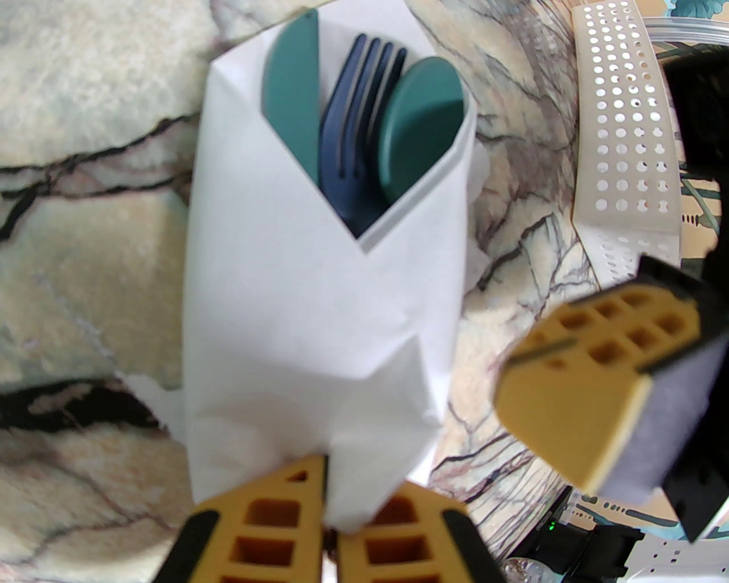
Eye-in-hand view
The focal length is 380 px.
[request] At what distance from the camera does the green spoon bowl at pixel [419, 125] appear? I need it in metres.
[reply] The green spoon bowl at pixel [419, 125] sits about 0.087m away.
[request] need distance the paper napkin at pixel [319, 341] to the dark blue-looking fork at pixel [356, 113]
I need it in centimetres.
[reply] I'd say 5.3cm.
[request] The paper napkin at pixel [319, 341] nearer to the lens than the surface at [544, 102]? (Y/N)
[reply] Y
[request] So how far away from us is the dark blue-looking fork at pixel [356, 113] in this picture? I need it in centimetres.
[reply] I'd say 8.4cm.
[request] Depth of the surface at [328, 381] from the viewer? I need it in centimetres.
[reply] The surface at [328, 381] sits about 7.7cm away.
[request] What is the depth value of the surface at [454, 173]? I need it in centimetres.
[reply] I'd say 9.0cm.
